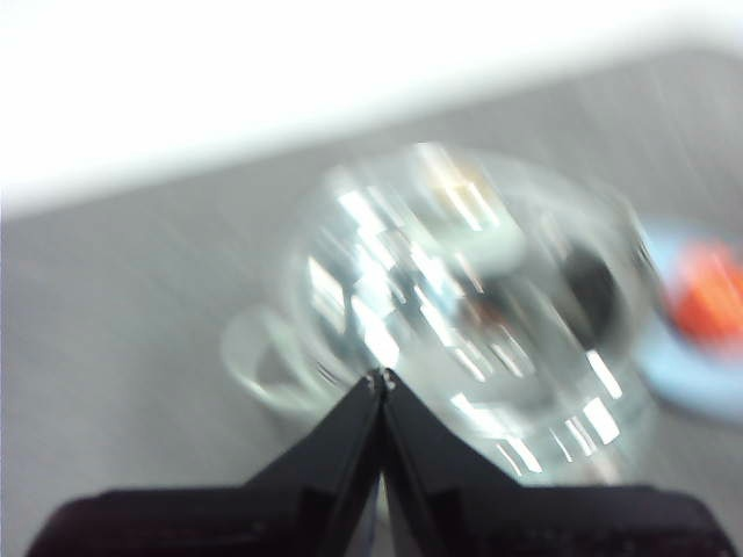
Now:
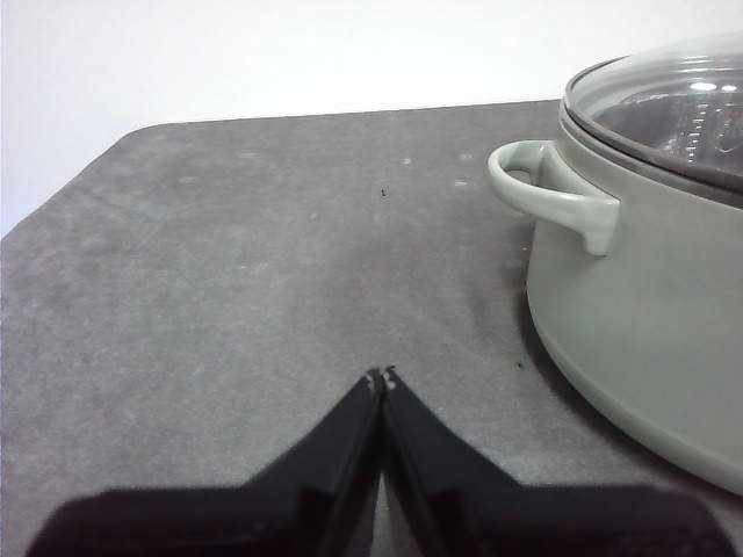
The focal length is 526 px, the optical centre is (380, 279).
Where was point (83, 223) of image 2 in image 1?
out of view
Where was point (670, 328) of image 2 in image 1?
hidden
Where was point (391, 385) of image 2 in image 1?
on the gripper
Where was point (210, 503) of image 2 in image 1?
on the gripper
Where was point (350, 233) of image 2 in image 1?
[138, 344]
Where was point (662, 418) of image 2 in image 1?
hidden
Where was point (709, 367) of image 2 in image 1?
hidden
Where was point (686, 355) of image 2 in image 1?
hidden
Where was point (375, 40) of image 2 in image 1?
[113, 101]
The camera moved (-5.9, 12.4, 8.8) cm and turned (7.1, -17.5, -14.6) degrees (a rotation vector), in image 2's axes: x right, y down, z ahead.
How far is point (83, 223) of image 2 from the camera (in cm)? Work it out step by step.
Match in image 1: out of view, so can't triangulate
Depth by eye ≈ 49.6 cm
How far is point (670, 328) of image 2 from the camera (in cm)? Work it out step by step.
Match in image 1: hidden, so can't triangulate
Depth by eye ≈ 19.4 cm
